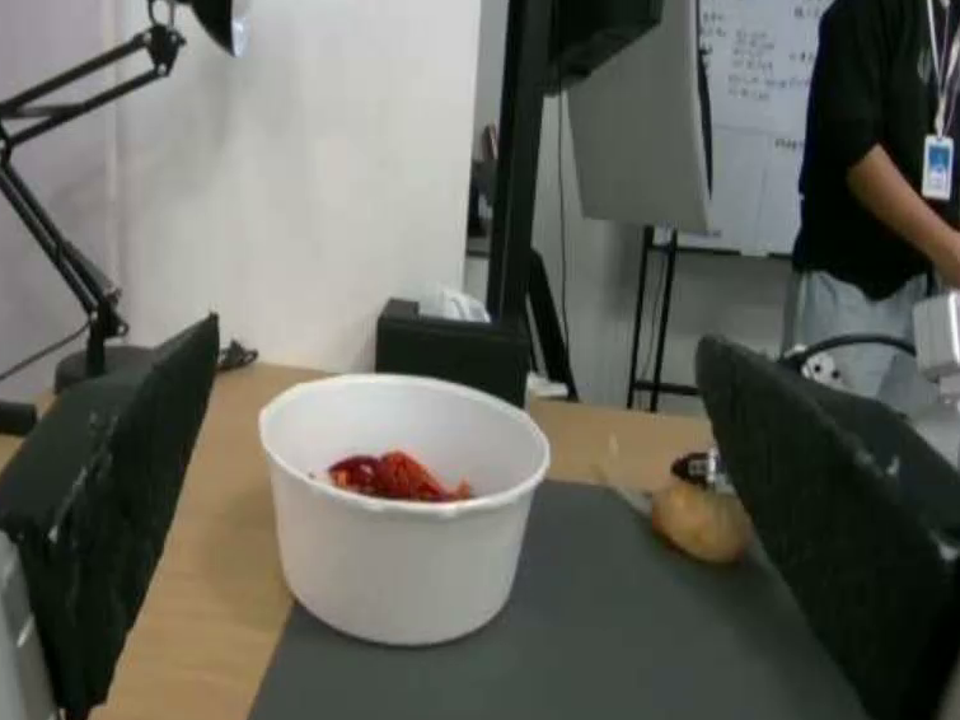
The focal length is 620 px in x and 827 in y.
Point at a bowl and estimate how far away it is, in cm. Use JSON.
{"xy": [403, 542], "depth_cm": 40.1}
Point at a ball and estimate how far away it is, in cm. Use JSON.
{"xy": [702, 520], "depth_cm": 53.5}
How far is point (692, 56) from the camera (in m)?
1.630
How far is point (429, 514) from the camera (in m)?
0.390
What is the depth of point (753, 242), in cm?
271.1
